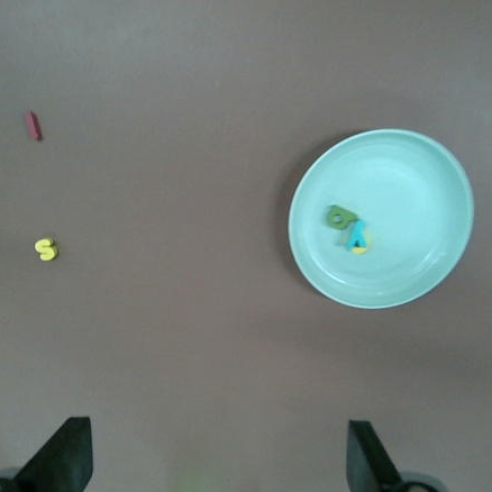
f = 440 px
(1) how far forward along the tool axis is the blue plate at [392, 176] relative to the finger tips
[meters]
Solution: 0.33 meters ahead.
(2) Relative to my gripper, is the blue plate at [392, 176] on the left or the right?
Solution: The answer is right.
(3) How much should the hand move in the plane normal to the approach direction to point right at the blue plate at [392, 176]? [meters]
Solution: The gripper should go 0.17 meters right and 0.13 meters up.
